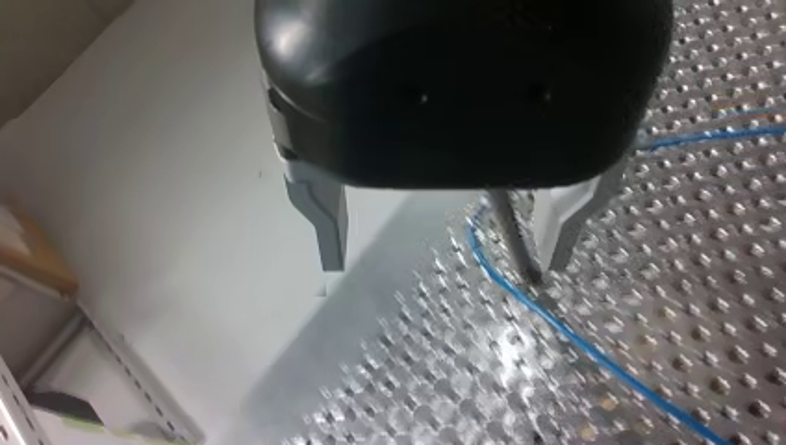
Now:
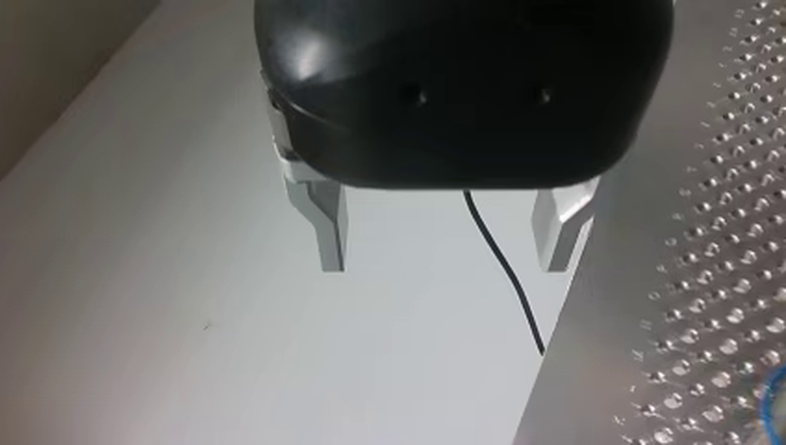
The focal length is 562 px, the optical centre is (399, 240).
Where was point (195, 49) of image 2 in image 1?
out of view
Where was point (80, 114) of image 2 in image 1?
out of view
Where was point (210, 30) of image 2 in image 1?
out of view
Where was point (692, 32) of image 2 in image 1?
out of view
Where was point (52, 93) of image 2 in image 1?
out of view
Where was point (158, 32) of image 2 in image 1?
out of view
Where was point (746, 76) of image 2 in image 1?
out of view
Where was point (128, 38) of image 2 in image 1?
out of view
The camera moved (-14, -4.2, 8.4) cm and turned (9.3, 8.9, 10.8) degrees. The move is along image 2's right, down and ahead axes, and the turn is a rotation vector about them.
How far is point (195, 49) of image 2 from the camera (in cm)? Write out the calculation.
In image 1: out of view, so can't triangulate
Depth by eye ≈ 206.4 cm
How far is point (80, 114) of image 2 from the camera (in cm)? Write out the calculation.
In image 1: out of view, so can't triangulate
Depth by eye ≈ 206.6 cm
